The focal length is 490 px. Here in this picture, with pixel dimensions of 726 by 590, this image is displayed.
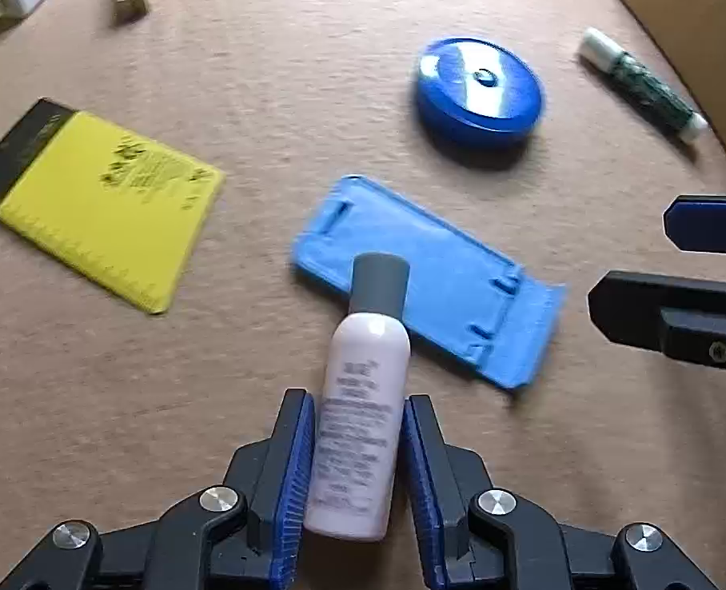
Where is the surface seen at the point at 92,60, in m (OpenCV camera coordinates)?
(-0.110, -0.095, 0.162)

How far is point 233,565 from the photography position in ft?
0.23

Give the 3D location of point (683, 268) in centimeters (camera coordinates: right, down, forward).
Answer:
(12.6, -0.9, 16.4)

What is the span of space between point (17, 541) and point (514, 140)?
20.9cm

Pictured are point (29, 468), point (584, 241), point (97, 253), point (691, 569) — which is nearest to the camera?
point (691, 569)

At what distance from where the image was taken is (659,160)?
18.2 cm

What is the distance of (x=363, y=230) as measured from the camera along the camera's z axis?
14.5 centimetres

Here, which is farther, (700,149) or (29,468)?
(700,149)

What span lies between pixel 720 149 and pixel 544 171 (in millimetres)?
123

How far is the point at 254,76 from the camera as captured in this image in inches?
6.57

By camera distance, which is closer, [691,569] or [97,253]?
[691,569]

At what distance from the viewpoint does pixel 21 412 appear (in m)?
0.12

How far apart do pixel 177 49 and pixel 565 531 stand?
0.20 meters

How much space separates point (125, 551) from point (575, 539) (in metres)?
0.08

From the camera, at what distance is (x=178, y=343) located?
131 mm

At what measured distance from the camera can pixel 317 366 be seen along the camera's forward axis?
0.13 meters

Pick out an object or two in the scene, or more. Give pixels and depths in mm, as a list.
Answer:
- tan felt-like mat (235, 115): 159 mm

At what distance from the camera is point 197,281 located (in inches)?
5.41
